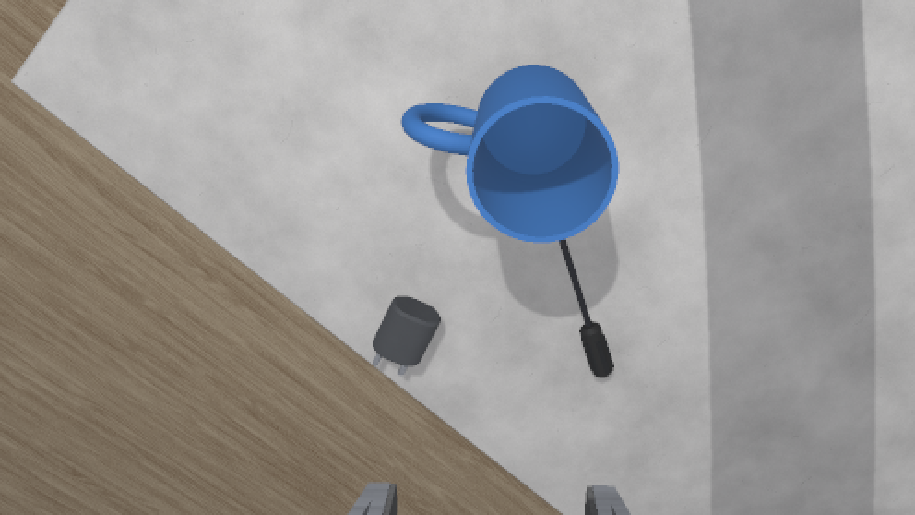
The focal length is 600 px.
Approach-axis distance from fingertips to the screwdriver near (589, 329), please. Answer in centimetres.
Roughly 27.2 cm.
Robot, how far are your fingertips from the mug near (528, 154)? Answer in centimetres.
Roughly 28.1 cm.
Current distance from fingertips to the plug near (404, 333)? Answer in centimetres.
Roughly 29.7 cm.
Estimate how far the screwdriver near (589, 329) sits to the left or right of the gripper tips. Answer in centimetres.
Right: 5.7 cm.
